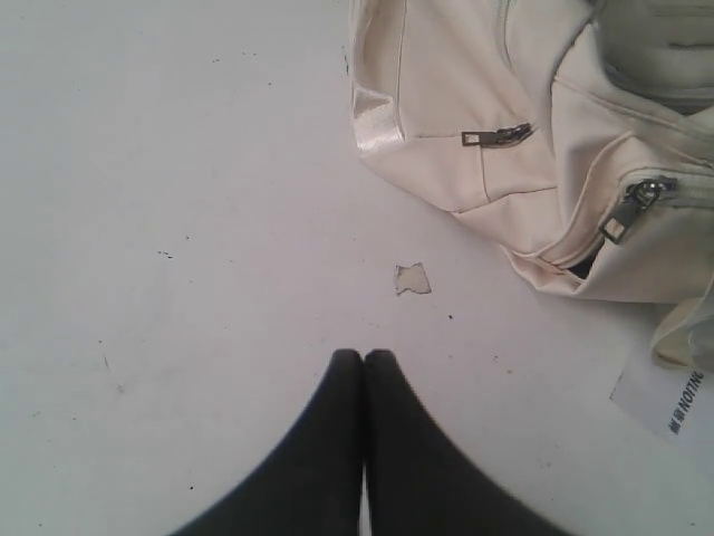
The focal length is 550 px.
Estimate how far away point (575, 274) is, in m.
0.29
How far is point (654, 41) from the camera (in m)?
0.25
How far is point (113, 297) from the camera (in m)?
0.29
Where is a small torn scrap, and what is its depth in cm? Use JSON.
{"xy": [413, 278], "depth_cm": 32.3}
